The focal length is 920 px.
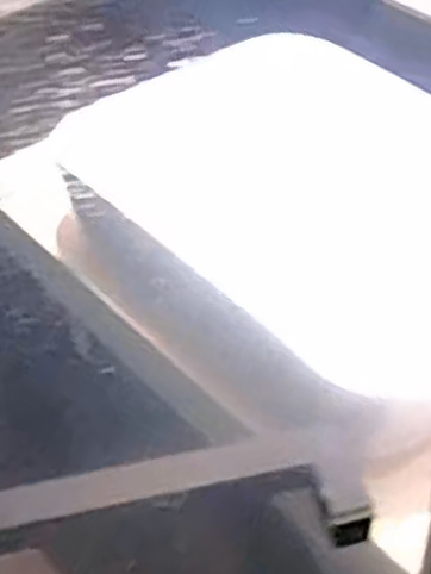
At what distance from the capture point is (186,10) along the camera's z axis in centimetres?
123.9

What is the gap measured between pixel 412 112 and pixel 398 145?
4.6cm

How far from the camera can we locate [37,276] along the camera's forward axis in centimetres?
120.9

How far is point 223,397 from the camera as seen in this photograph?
89.7 cm

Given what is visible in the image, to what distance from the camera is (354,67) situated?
44.61 inches

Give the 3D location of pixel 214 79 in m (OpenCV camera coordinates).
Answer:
(-0.001, -0.266, 1.158)

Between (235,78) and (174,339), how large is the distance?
404 millimetres

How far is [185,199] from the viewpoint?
1.172 m

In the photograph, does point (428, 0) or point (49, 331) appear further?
point (49, 331)

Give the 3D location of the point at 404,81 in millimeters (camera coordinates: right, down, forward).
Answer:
(232, -252, 1100)

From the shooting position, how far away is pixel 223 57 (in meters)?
1.153

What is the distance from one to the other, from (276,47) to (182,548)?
2.038ft

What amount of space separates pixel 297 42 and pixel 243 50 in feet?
0.230

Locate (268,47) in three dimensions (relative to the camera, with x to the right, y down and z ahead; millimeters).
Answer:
(68, -308, 1155)

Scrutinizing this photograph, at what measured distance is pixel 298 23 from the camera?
4.060ft

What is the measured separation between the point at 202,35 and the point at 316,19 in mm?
158

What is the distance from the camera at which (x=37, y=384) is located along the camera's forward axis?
123.2 centimetres

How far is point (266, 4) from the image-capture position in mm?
1235

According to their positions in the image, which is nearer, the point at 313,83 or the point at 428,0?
the point at 428,0

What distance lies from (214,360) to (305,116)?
0.408 metres
